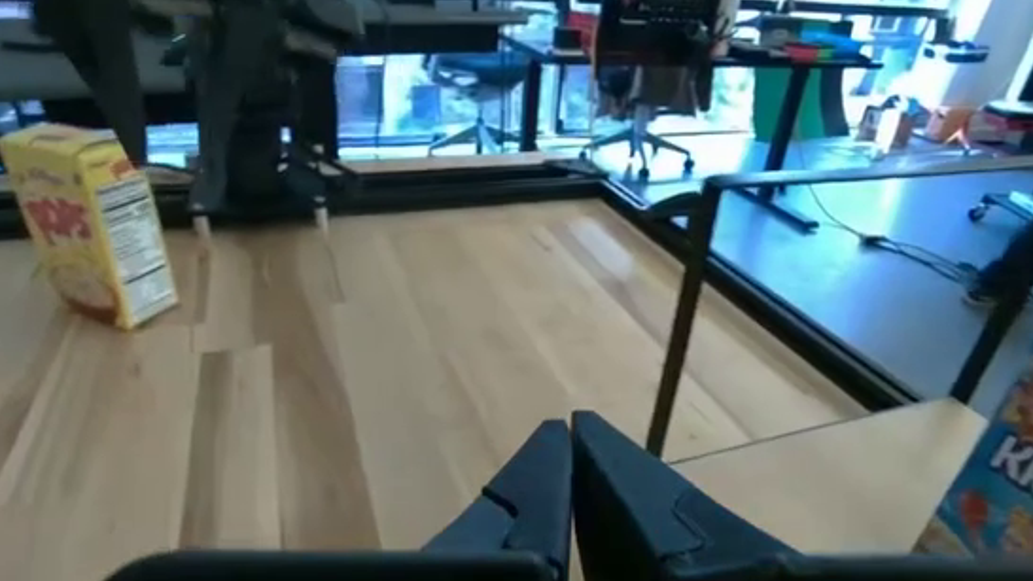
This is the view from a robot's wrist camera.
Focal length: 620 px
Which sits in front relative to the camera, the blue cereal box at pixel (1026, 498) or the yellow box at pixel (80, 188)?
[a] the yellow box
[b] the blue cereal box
b
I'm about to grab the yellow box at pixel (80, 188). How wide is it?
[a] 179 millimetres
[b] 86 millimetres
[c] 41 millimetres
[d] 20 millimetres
b
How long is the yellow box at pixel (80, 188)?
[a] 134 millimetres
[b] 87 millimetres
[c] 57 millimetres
a
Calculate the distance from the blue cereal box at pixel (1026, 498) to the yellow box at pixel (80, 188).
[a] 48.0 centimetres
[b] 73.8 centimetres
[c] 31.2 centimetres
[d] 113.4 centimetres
a
